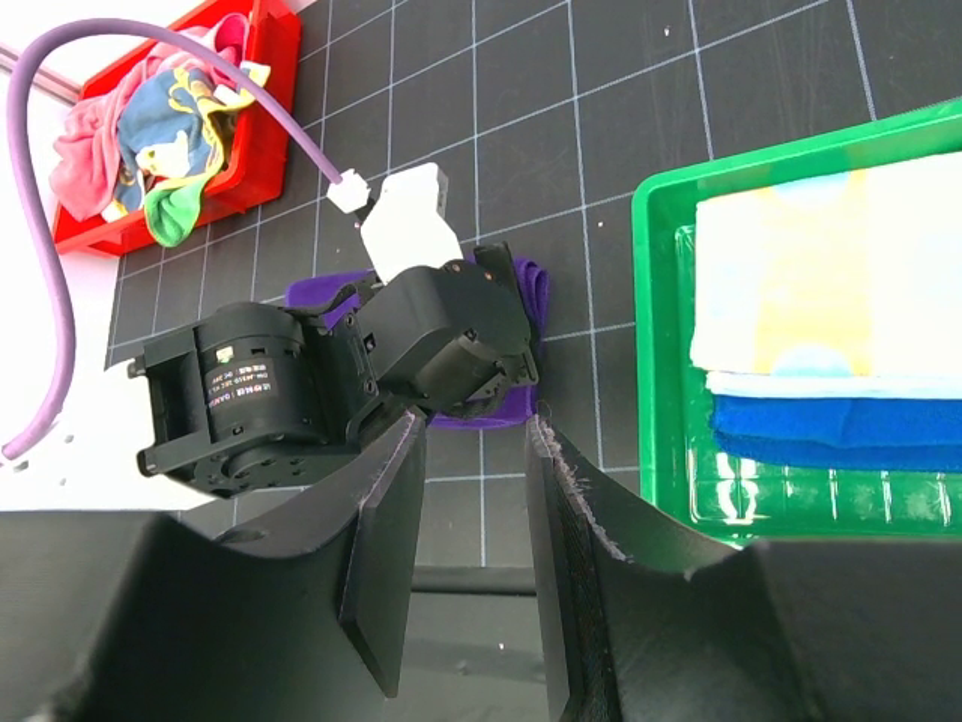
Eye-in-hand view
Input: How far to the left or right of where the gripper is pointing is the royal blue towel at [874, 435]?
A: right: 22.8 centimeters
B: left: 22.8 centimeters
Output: A: right: 22.8 centimeters
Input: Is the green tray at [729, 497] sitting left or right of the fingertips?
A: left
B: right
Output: B: right
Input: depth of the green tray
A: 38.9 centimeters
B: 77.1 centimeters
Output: A: 38.9 centimeters
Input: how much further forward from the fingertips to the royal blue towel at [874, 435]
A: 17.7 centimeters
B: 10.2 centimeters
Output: B: 10.2 centimeters
